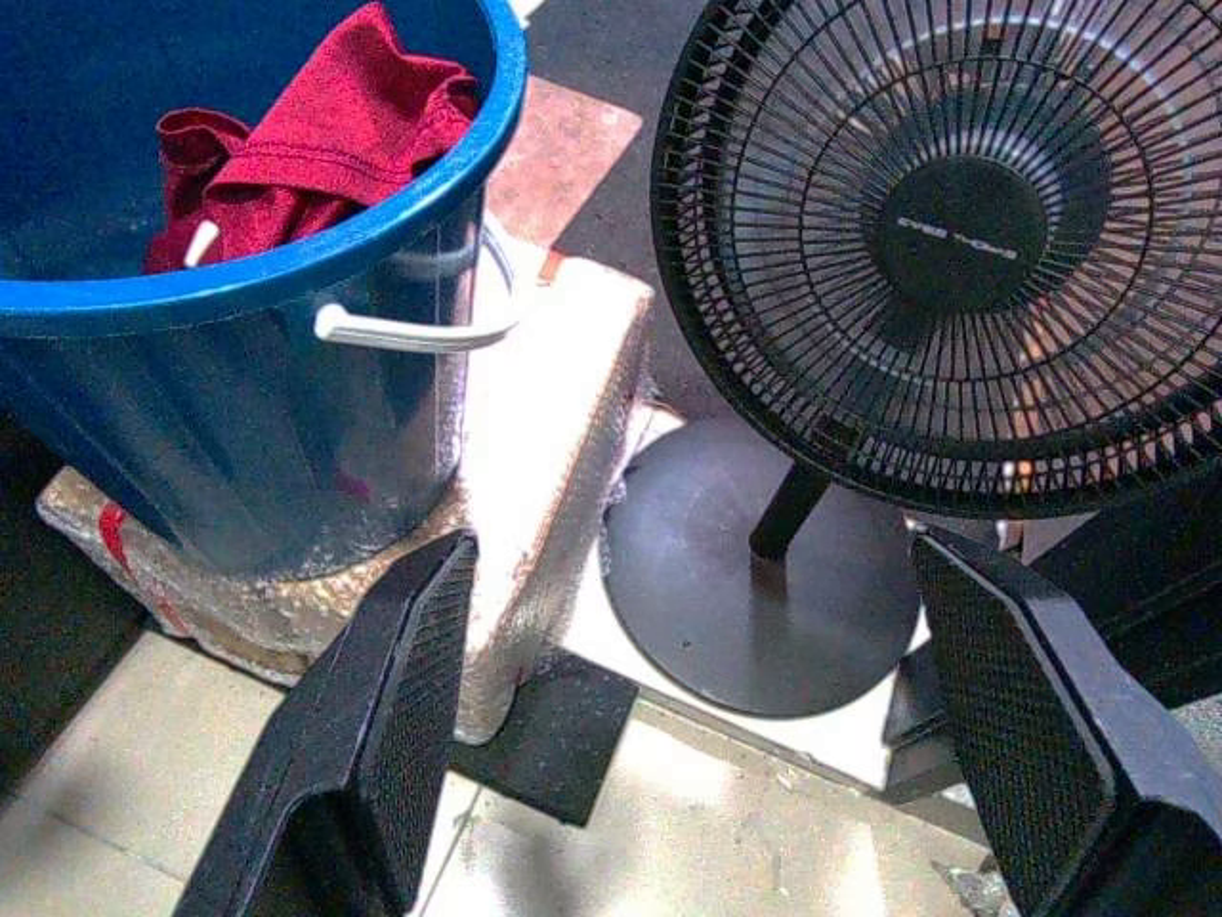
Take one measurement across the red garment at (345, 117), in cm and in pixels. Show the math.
True size ≈ 16.8 cm
Edge pixels: (168, 215), (449, 61)
Size in pixels = √((449 - 168)² + (215 - 61)²) = 320 px
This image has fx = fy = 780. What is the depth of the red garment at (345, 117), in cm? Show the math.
Distance = focal length · true size / size in pixels = 780 · 16.8 / 320 = 41.0 cm
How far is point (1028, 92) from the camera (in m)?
0.348
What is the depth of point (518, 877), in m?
0.686
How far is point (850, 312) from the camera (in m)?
0.444
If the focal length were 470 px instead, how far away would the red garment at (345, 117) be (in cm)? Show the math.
Distance = focal length · true size / size in pixels = 470 · 16.8 / 320 = 24.7 cm
